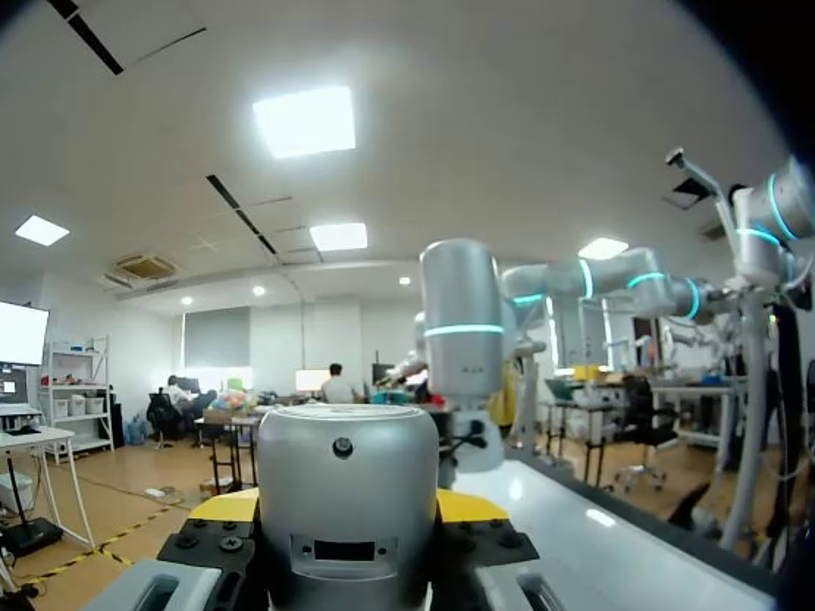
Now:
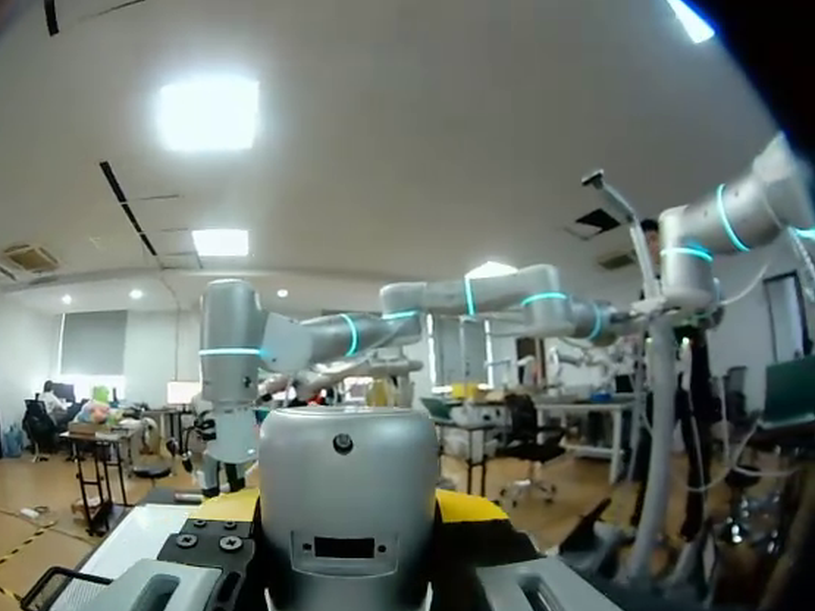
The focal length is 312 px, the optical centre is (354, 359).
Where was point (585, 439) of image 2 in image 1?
[697, 426]
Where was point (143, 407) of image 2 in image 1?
[272, 395]
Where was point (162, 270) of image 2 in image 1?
[283, 267]
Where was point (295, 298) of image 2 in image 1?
[418, 285]
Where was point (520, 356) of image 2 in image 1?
[637, 336]
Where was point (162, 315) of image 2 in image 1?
[286, 308]
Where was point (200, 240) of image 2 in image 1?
[318, 236]
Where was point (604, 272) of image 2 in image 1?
[707, 243]
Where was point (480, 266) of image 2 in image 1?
[591, 243]
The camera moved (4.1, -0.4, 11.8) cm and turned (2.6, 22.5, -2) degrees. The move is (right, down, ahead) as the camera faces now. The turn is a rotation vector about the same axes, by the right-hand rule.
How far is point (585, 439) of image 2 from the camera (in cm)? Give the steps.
Same point in image 1: (697, 426)
Lens distortion: too large to triangulate
Depth ~ 298.2 cm
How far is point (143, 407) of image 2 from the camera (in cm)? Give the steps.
Same point in image 1: (272, 395)
Lens distortion: too large to triangulate
Depth ~ 392.4 cm
